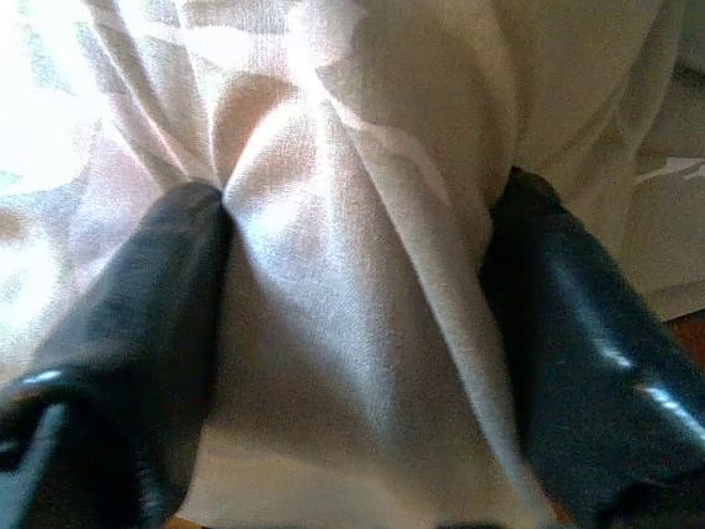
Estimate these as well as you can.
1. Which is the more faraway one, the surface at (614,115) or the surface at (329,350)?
The surface at (614,115).
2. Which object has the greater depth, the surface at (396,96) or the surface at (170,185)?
The surface at (170,185).
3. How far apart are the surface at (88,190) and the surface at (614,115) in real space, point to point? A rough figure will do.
11 cm.
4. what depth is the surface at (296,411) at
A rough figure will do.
7 cm.
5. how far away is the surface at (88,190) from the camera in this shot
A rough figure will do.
9 cm.
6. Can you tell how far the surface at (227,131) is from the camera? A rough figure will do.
8 cm.
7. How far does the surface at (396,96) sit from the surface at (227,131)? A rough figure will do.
3 cm.
